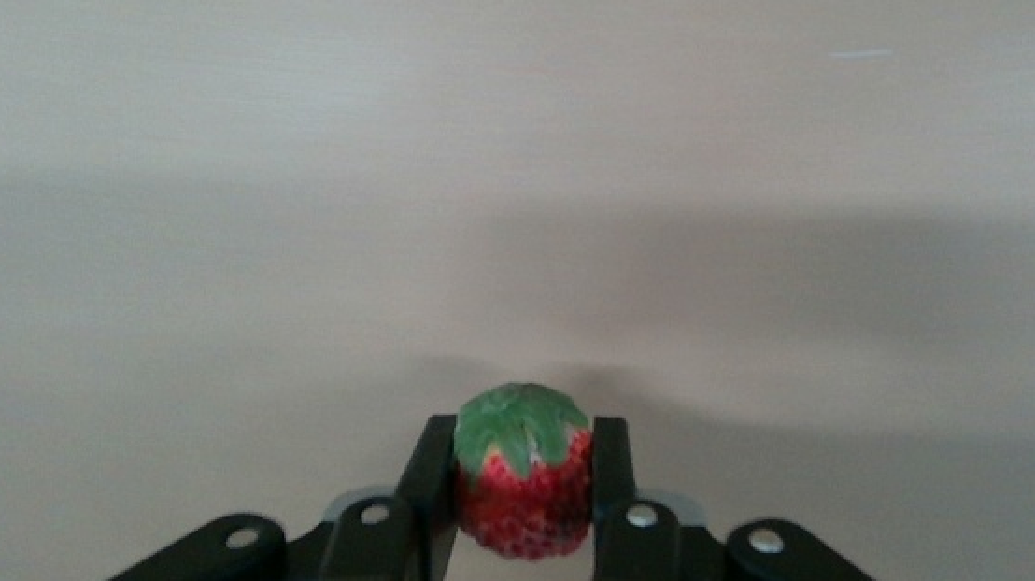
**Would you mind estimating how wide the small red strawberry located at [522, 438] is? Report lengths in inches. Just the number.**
1.0

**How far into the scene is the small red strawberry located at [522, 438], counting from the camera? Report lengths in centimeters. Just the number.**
13.7

